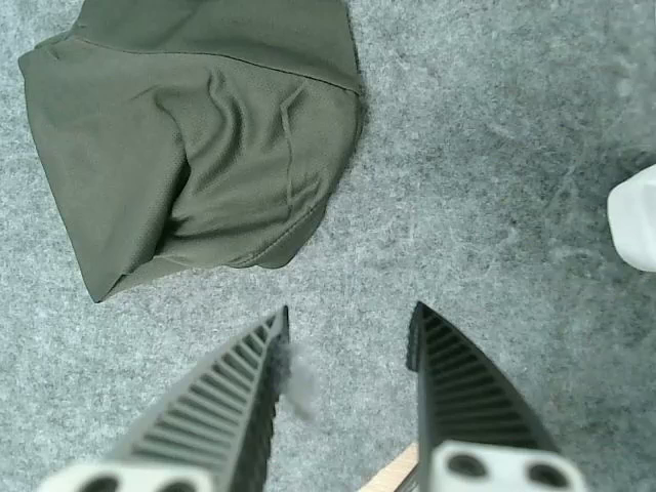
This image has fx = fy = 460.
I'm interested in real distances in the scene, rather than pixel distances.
How far are point [127, 418] and point [109, 344] from each other?
1.8 inches.
How far are point [321, 361] and point [151, 382] from each other?
4.1 inches.
How far are point [448, 58] and point [235, 404] from each other?
8.1 inches.
Determine whether point [235, 404] is positioned at a distance of less than 6.6 inches from the camera.
Yes.
I need to know which of point [448, 58] and point [127, 418] is farther from the camera.
Point [127, 418].
Less than 5 inches between the lens and point [151, 382]?
No.
Depth reading at point [359, 472]?
10.2 inches.
